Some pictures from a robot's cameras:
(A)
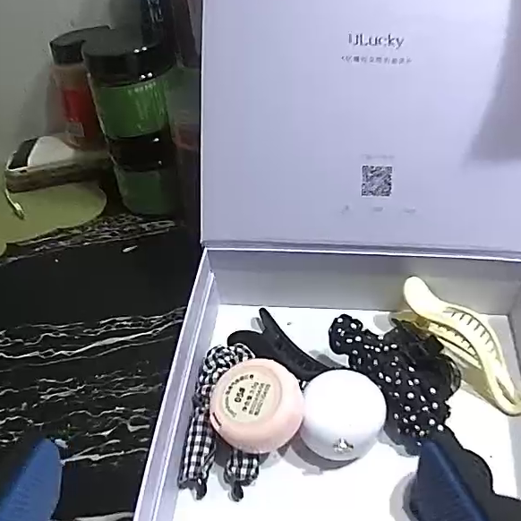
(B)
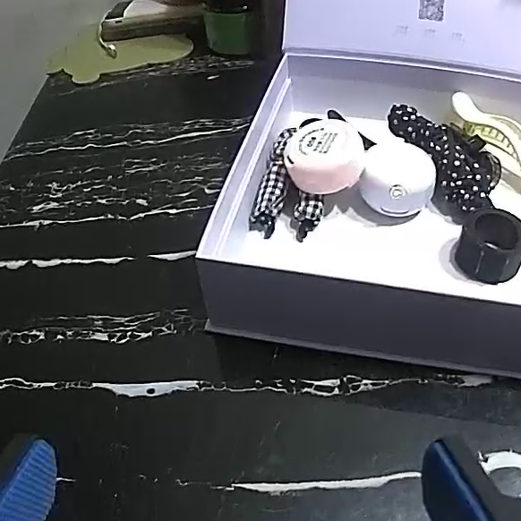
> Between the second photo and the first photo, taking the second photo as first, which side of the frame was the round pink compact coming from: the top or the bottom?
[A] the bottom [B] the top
B
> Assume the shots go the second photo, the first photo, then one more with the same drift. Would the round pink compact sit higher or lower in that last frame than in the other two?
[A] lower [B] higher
A
